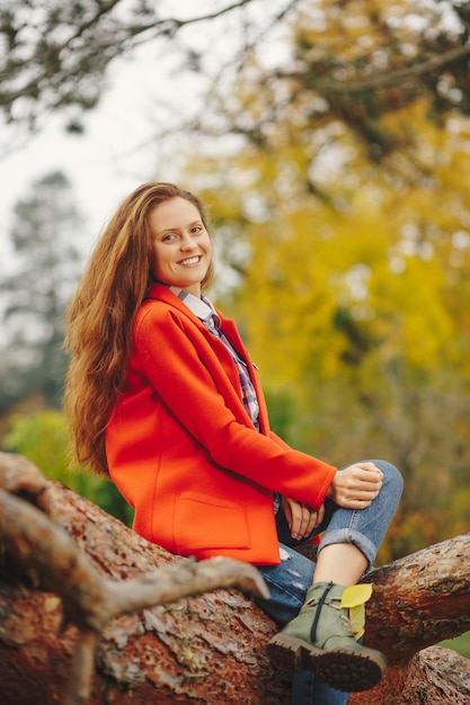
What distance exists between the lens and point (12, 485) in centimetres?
152

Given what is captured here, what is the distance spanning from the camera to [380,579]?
218cm

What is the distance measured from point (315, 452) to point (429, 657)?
21.0ft

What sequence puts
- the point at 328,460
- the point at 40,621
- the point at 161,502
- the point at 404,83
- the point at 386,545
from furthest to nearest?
1. the point at 328,460
2. the point at 386,545
3. the point at 404,83
4. the point at 161,502
5. the point at 40,621

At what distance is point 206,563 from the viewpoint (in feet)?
5.10

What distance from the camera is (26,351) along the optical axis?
32.8 m

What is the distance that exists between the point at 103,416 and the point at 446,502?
22.0ft

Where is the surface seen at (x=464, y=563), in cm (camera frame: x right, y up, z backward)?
(64, -59, -207)

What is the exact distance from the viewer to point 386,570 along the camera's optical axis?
2207mm

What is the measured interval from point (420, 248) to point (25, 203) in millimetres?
28420

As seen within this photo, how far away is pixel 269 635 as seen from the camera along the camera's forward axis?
6.71 feet

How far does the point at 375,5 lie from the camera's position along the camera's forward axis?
8.30 meters

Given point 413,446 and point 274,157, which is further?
point 274,157

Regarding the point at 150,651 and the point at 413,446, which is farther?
the point at 413,446

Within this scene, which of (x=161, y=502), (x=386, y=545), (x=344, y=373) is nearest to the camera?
(x=161, y=502)

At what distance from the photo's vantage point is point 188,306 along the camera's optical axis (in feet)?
7.89

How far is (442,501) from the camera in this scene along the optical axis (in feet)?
26.9

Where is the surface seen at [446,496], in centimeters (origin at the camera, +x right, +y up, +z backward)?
(234, -159, -825)

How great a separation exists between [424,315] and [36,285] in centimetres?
2742

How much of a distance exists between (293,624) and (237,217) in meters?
14.4

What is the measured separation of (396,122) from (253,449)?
953 centimetres

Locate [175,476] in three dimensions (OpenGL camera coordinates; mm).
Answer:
(-170, -354, -2125)

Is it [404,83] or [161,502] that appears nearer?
[161,502]
